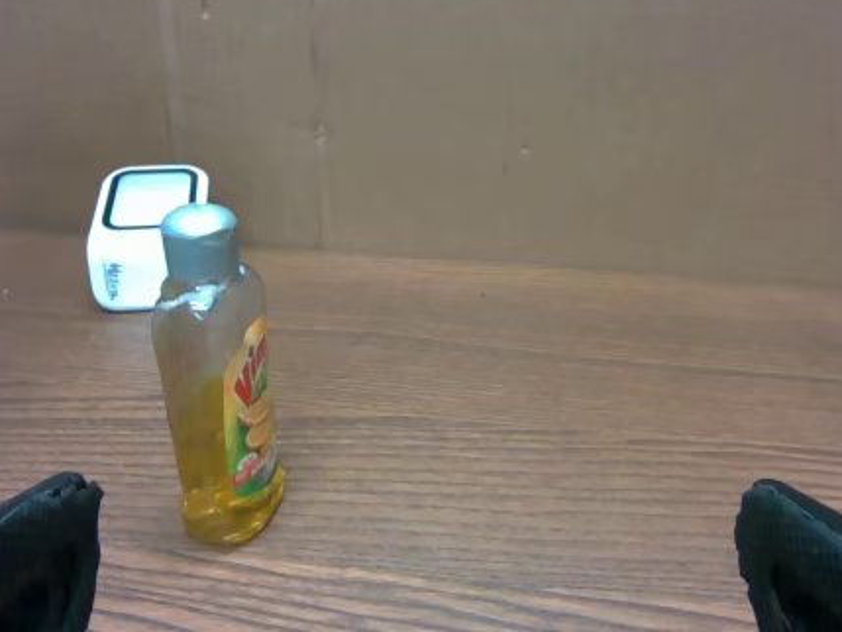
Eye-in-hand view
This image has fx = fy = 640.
Q1. From the camera, how far is the white barcode scanner located at [146, 191] in cm? A rough figure will do.
A1. It's roughly 55 cm from the lens.

Q2. What's the grasp width for the yellow bottle located at [210, 344] in cm? A rough figure will do.
A2. The yellow bottle located at [210, 344]: about 5 cm.

Q3. How far is the yellow bottle located at [210, 344] from me, looking through this camera in cm? A rough figure will do.
A3. 27 cm, roughly.

